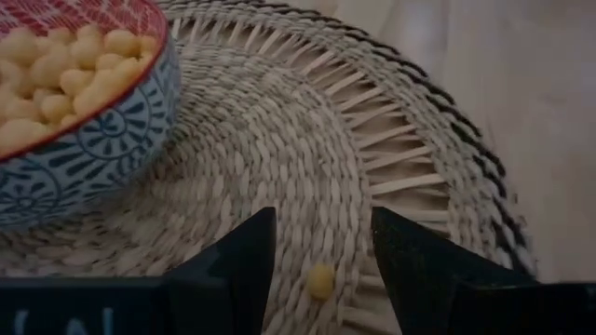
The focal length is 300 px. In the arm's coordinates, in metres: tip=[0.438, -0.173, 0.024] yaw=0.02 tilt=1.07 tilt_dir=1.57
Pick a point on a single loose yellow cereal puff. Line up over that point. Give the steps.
Single loose yellow cereal puff: pixel (321, 280)
Where the gripper would land: (322, 254)
Gap right in the picture ≈ 0.000 m
Gap up in the picture ≈ -0.012 m
Picture right, in the arm's axes = (cos(yaw), sin(yaw)) = (cos(0.02), sin(0.02)) = (1.000, 0.020)
Picture up, in the arm's axes = (-sin(yaw), cos(yaw)) = (-0.020, 1.000)
Move = gap right × picture right + gap up × picture up = 0.000 × (1.000, 0.020) + (-0.012) × (-0.020, 1.000) = (0.000, -0.012) m
Target = tip + move = (0.438, -0.173) + (0.000, -0.012) = (0.438, -0.185) m
Length of the move = √(0.000² + (-0.012)²) = 0.012 m
Lined up before the move (within 0.02 m)? 0.012 < 0.02, so yes
